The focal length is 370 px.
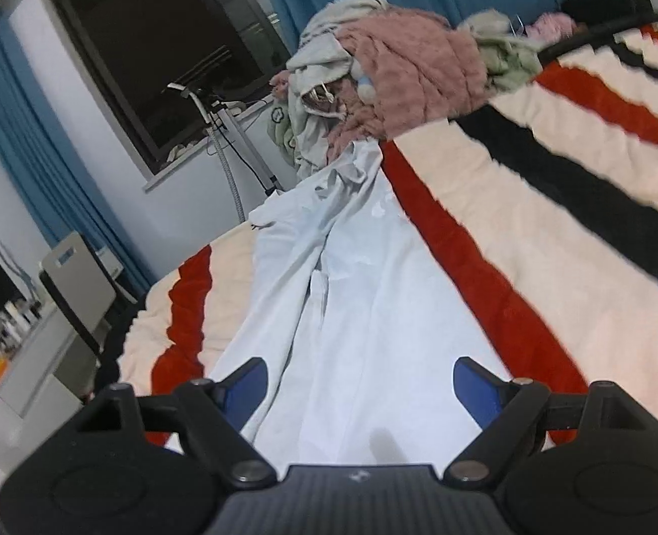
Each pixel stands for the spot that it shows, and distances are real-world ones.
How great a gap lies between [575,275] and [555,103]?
1.337 feet

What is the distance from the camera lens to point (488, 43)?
109.2cm

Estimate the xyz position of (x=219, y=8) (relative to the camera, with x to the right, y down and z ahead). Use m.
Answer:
(-0.589, -1.321, 1.514)

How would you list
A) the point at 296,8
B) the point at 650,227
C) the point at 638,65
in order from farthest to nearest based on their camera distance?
the point at 296,8
the point at 638,65
the point at 650,227

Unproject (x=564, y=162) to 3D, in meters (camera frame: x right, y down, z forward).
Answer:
(0.313, -0.144, 0.413)

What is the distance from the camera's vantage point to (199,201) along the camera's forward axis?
1.86 m

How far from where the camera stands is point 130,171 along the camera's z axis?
1774mm

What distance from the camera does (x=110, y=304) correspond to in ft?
4.70

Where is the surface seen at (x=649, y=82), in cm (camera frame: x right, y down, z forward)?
(55.8, -33.9, 41.2)

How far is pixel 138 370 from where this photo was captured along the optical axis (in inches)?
18.95

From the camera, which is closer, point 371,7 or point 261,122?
point 371,7

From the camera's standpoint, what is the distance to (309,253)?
494 millimetres

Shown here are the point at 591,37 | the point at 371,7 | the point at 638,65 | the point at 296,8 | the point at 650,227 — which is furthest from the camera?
the point at 296,8

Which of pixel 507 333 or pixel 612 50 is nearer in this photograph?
pixel 507 333

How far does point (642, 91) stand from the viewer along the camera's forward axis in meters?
0.41

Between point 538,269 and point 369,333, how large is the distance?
17.0 centimetres

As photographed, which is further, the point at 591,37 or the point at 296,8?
the point at 296,8

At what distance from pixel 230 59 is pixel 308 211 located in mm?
1531

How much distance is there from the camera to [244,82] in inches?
68.14

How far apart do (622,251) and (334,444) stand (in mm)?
304

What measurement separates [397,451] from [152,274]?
208.8 cm

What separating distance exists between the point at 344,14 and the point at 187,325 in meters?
1.21

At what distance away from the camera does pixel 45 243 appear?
1.74m
